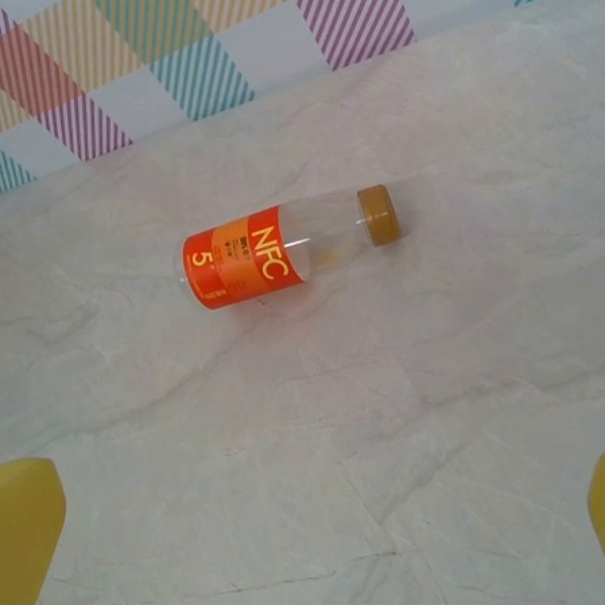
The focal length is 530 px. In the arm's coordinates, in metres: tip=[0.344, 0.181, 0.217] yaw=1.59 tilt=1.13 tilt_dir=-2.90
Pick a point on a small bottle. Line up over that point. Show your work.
Small bottle: pixel (270, 251)
Going straight down, the gripper lands at: (517, 591)
Error right in the image ~ -0.108 m
Error up in the image ~ 0.199 m
Image right, in the arm's axes = (cos(yaw), sin(yaw)) = (cos(1.59), sin(1.59)) = (-0.019, 1.000)
Image up, in the arm's axes = (-sin(yaw), cos(yaw)) = (-1.000, -0.019)
Move = error right * image right + error up * image up = -0.108 * (-0.019, 1.000) + 0.199 * (-1.000, -0.019) = (-0.197, -0.112) m
New position = tip + move = (0.344, 0.181) + (-0.197, -0.112) = (0.147, 0.069) m
Distance to move = sqrt((-0.197)**2 + (-0.112)**2) = 0.227 m
Lined up already (within 0.02 m)? 0.227 >= 0.02, so no
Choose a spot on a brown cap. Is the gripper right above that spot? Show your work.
Brown cap: pixel (373, 200)
Going straight down, the gripper lands at: (517, 591)
Error right in the image ~ -0.037 m
Error up in the image ~ 0.226 m
Image right, in the arm's axes = (cos(yaw), sin(yaw)) = (cos(1.59), sin(1.59)) = (-0.019, 1.000)
Image up, in the arm's axes = (-sin(yaw), cos(yaw)) = (-1.000, -0.019)
Move = error right * image right + error up * image up = -0.037 * (-0.019, 1.000) + 0.226 * (-1.000, -0.019) = (-0.225, -0.041) m
New position = tip + move = (0.344, 0.181) + (-0.225, -0.041) = (0.119, 0.140) m
Distance to move = sqrt((-0.225)**2 + (-0.041)**2) = 0.229 m
Lined up (within 0.02 m)? 0.229 >= 0.02, so no
